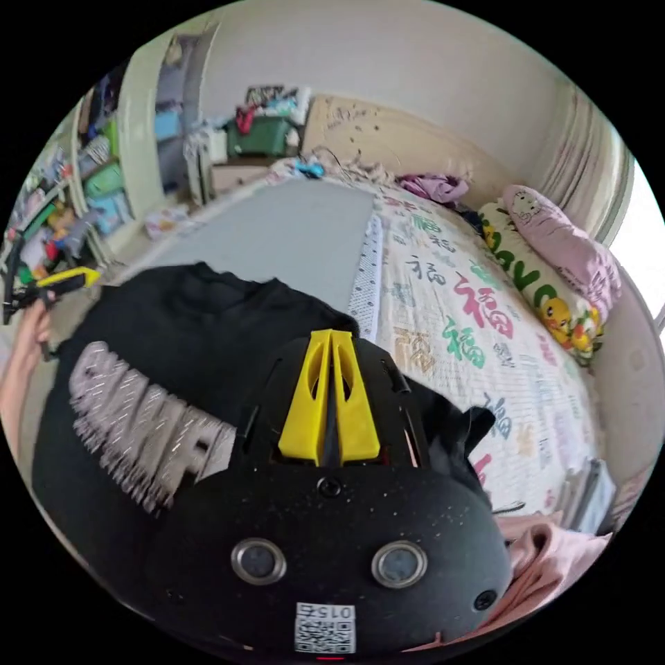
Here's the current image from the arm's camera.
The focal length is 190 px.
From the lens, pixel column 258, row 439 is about 6.1 cm away.
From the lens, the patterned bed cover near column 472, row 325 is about 39.3 cm away.
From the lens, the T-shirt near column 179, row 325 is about 26.1 cm away.
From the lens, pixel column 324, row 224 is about 53.8 cm away.
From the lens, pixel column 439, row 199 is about 112.7 cm away.
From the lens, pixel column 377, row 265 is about 45.1 cm away.
